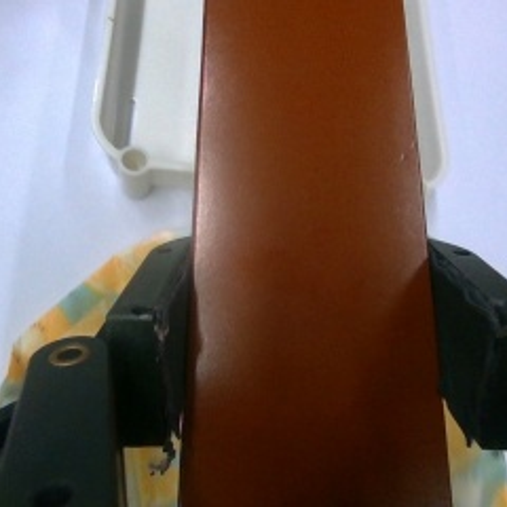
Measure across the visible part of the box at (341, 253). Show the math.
True span ≈ 4.8 cm
Endpoints: (195, 253), (427, 253)
Span in the image = 427 - 195 = 232 px
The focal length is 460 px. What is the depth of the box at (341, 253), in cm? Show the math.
Depth = focal length * true span / span in the image = 460 * 4.8 / 232 = 9.5 cm
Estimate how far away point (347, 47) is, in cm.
10.8
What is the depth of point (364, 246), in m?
0.09
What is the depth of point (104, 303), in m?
0.24
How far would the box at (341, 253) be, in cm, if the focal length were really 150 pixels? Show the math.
Depth = focal length * true span / span in the image = 150 * 4.8 / 232 = 3.1 cm
